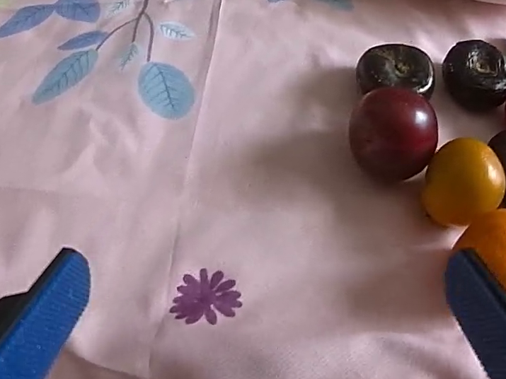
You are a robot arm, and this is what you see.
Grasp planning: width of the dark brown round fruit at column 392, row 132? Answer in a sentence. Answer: Width-wise, the dark brown round fruit at column 392, row 132 comes in at 0.038 m.
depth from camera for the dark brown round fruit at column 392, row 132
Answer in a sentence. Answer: The camera's distance to the dark brown round fruit at column 392, row 132 comes out to 0.169 m.
